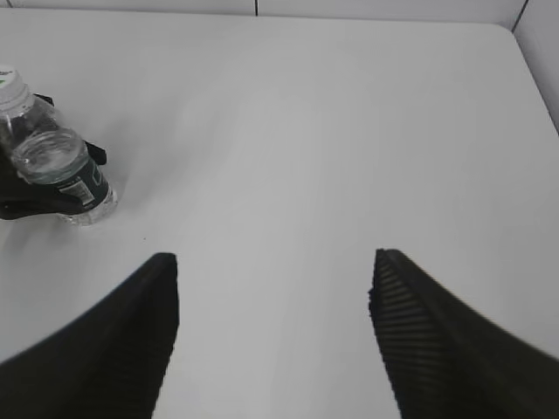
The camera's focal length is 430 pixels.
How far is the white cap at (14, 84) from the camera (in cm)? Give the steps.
Real size ≈ 2.8 cm
Opposite edges: (14, 68), (14, 106)
Size in the image = 106 - 68 = 38 px
Distance from the camera = focal length * real size / size in the image = 430 * 2.8 / 38 = 31.7 cm
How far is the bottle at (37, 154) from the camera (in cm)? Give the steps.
Real size ≈ 5.2 cm
Opposite edges: (19, 171), (68, 128)
Size in the image = sqrt((68 - 19)^2 + (171 - 128)^2) = 65 px
Distance from the camera = focal length * real size / size in the image = 430 * 5.2 / 65 = 34.4 cm
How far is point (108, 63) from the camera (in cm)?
56.8
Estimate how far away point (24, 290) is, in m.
0.395
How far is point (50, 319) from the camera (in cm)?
38.1
